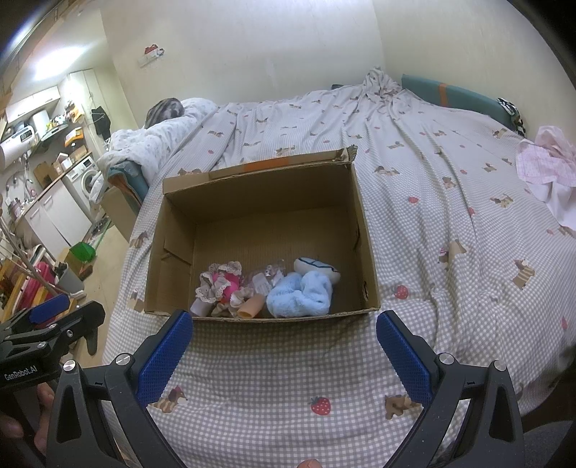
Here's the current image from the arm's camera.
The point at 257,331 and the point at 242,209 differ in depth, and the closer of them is the point at 257,331.
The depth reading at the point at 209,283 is 11.5 inches.
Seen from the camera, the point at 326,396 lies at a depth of 8.2 inches.
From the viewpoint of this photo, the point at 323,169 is 10.6 inches away.
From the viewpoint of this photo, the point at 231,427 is 7.5 inches away.
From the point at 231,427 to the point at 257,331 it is 5.2 inches.
